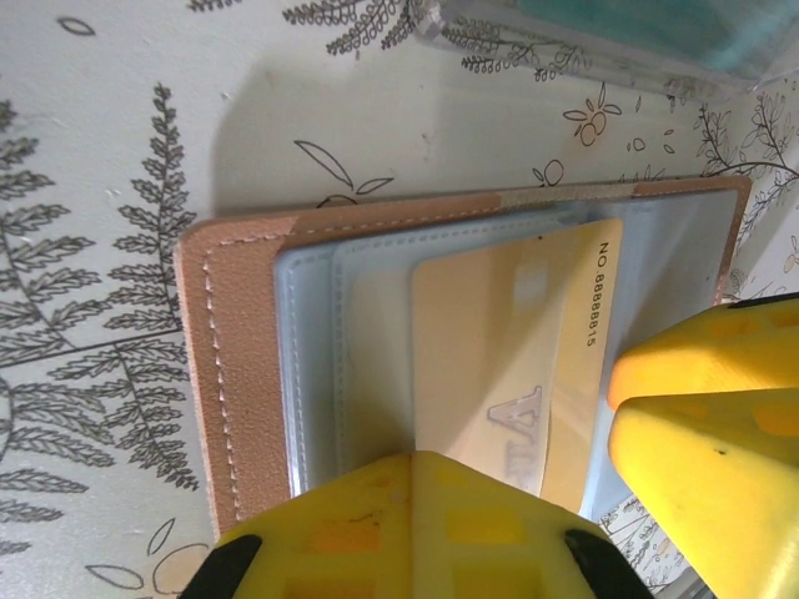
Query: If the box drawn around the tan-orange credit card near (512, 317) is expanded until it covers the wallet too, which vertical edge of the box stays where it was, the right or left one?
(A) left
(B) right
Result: B
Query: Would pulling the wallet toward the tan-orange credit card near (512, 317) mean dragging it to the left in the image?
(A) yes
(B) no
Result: B
